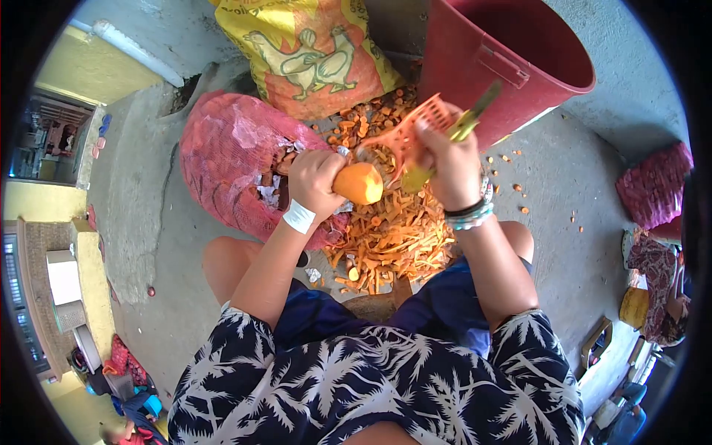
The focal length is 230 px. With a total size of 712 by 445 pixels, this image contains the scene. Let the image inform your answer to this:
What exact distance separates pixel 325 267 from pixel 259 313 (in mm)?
533

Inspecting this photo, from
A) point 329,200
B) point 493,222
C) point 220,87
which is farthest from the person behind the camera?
point 220,87

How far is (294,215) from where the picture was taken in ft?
0.97

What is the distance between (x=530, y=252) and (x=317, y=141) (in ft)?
2.34

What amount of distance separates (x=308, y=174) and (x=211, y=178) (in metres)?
0.53

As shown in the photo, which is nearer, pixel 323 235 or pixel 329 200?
pixel 329 200

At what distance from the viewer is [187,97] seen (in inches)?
40.39

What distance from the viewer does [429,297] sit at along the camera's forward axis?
0.37 m

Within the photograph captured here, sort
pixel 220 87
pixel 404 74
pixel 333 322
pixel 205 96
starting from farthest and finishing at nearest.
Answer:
pixel 220 87, pixel 404 74, pixel 205 96, pixel 333 322

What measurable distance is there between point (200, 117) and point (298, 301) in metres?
0.69

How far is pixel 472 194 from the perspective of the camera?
0.21 m

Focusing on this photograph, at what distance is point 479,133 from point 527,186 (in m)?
0.37

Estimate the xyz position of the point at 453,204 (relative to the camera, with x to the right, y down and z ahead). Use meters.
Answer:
(0.108, -0.023, 0.227)

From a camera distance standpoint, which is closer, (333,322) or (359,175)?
(359,175)

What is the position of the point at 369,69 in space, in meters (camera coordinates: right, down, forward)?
(0.052, -0.504, 0.607)

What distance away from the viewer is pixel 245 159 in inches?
25.92

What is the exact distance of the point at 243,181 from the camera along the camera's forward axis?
2.352ft

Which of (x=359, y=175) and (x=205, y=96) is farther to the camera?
(x=205, y=96)

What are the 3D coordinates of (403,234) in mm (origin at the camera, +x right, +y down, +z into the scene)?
(146, 24, 644)

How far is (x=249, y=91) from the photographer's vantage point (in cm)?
93.2

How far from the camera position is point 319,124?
80.6 centimetres

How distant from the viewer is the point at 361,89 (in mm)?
644

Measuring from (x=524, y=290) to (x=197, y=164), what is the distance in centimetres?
84.8
